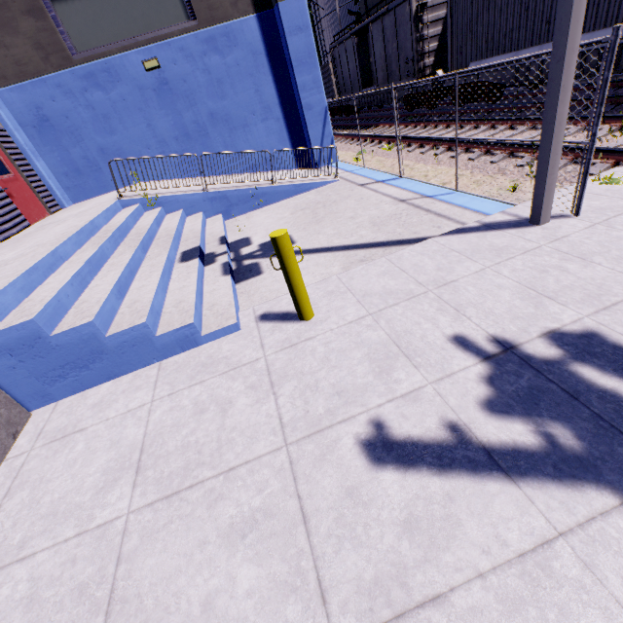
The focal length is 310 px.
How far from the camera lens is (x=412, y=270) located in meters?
4.38

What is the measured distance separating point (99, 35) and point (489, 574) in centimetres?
1470

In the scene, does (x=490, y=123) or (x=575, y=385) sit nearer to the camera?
(x=575, y=385)

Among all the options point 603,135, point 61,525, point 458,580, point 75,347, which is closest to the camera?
point 458,580

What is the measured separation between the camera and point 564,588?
1.58m

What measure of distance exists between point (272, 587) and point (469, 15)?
56.9 feet

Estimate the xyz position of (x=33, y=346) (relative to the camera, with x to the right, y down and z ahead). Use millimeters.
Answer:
(-3250, 404, 3643)

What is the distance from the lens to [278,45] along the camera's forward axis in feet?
35.3

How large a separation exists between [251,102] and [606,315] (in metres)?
12.4

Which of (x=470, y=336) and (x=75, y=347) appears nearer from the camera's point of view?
(x=470, y=336)

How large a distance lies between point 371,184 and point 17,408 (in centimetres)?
867

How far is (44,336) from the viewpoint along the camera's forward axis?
3.62m

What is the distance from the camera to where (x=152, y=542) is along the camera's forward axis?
7.54 feet

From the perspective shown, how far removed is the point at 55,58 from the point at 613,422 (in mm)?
14906

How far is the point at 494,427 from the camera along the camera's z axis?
7.60 ft

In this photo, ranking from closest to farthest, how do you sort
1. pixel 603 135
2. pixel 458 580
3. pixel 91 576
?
pixel 458 580
pixel 91 576
pixel 603 135

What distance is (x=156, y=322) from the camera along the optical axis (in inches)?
164

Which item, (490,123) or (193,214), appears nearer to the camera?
(193,214)

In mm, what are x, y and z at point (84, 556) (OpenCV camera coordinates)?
(-1712, 1844, 2346)

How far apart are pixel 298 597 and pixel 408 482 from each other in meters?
0.96

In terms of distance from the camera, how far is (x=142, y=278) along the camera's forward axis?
17.0 feet

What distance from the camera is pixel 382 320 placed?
3662 mm

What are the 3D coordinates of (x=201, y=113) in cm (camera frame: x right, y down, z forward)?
(-390, -706, 1110)
